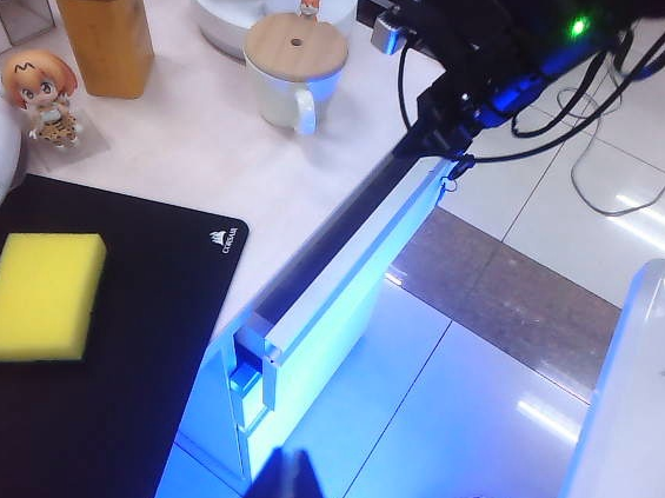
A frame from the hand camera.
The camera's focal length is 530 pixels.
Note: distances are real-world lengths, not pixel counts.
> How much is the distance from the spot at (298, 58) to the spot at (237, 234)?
18.4 cm
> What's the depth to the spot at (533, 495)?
109.7 cm
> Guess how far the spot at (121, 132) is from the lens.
54.9 cm
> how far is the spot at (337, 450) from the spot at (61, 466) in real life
81.9 cm
